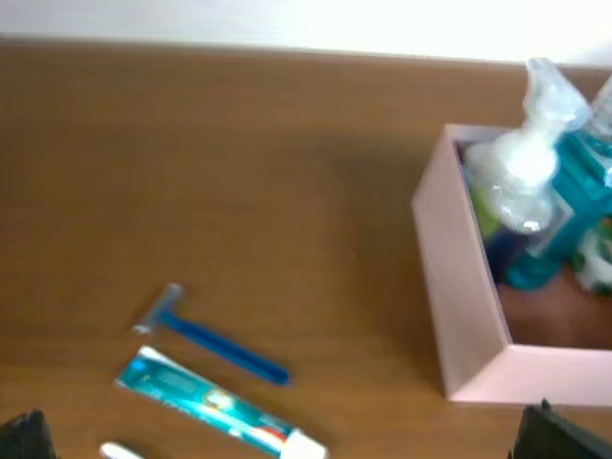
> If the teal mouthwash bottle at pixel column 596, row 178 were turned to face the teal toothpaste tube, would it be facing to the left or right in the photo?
left
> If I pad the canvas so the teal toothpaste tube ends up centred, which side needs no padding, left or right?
right
